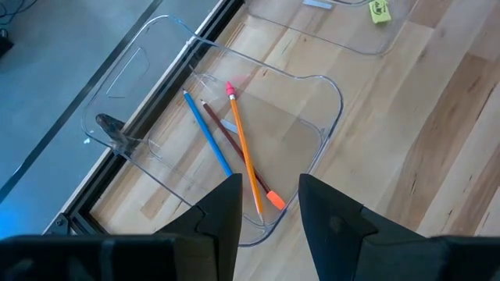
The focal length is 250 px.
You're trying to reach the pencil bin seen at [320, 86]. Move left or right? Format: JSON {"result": "right"}
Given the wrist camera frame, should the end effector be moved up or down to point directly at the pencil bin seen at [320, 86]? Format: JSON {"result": "up"}
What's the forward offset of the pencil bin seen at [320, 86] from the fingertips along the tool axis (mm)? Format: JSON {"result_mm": 254}
